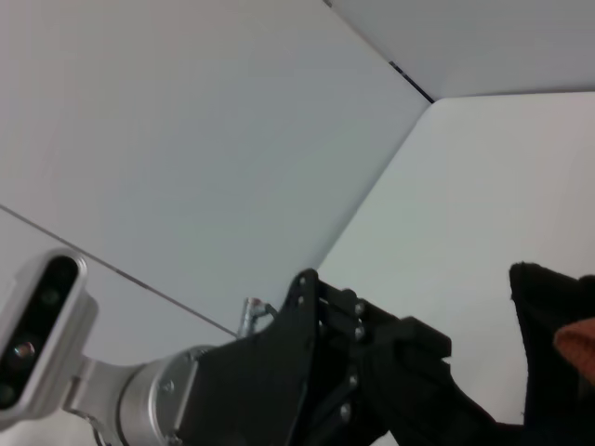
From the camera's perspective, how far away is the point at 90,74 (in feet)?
1.910

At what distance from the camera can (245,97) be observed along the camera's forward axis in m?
0.656

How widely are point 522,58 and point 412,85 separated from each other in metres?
0.210

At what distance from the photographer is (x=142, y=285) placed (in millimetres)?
653

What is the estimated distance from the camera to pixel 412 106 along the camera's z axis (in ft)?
2.466

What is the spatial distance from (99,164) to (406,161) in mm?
364

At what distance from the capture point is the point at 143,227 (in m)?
0.637

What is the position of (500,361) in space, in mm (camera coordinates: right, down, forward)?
(148, 104, 429)

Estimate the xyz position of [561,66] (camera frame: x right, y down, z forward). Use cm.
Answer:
(23.8, -14.6, 52.4)

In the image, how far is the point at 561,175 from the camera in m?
0.488

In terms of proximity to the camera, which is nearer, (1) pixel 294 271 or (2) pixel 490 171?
(2) pixel 490 171

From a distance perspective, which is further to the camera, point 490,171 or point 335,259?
point 335,259

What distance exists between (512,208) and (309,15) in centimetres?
33.4

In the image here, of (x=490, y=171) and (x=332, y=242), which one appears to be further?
(x=332, y=242)

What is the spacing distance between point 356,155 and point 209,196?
0.660 feet

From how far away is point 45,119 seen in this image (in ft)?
1.878

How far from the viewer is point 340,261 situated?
0.700 meters

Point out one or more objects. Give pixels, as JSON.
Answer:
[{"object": "bag", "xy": [548, 308]}]
